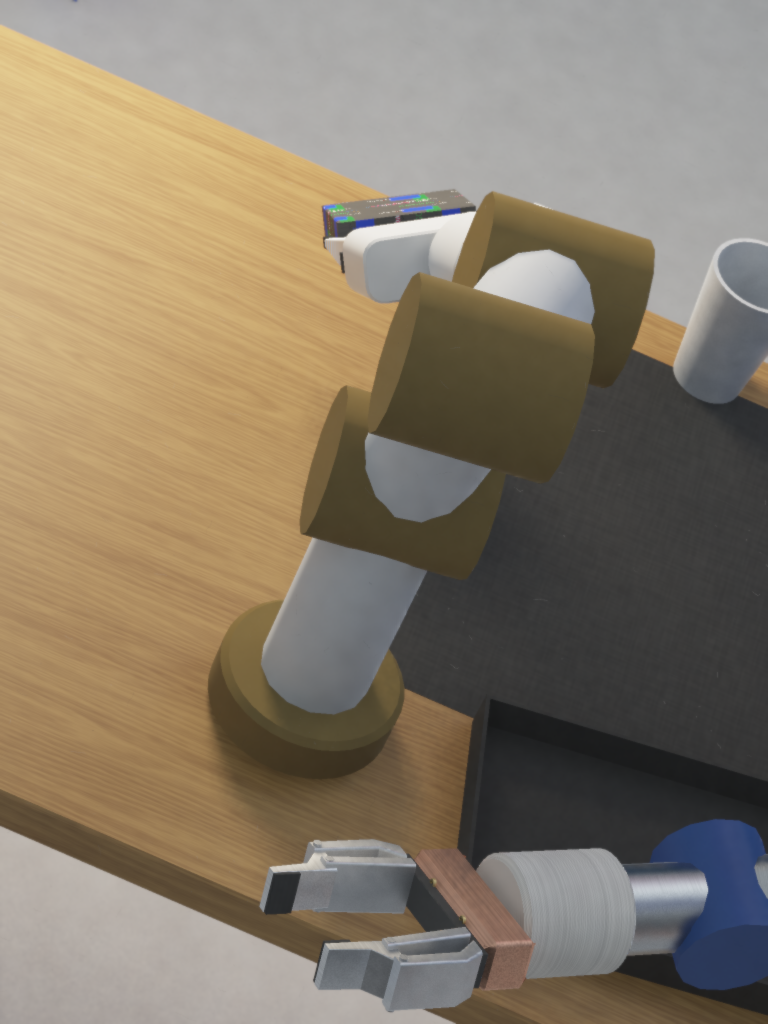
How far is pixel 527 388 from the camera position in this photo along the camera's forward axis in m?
1.711

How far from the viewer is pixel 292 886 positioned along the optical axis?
171.9cm

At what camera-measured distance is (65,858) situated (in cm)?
281.3

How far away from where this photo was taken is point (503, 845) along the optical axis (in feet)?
6.561

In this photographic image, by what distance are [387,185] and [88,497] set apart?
57.46 inches

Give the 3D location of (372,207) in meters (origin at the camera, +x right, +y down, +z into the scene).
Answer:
(-0.007, -0.189, 2.152)

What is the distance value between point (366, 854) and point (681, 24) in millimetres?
2225

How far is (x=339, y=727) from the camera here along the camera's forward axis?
6.486 ft

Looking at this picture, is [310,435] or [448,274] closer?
[448,274]

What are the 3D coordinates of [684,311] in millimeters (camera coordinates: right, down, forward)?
(305, -203, 3510)

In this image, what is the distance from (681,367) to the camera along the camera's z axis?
2312 mm

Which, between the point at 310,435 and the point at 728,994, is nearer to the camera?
the point at 728,994

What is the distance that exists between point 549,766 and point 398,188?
1.525 meters

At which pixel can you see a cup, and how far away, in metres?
(727, 324), 2.259 metres

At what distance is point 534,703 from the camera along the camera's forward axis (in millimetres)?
2085

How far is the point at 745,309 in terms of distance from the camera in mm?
2242

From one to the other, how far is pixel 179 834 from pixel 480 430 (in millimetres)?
350

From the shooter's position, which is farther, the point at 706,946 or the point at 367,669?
the point at 367,669
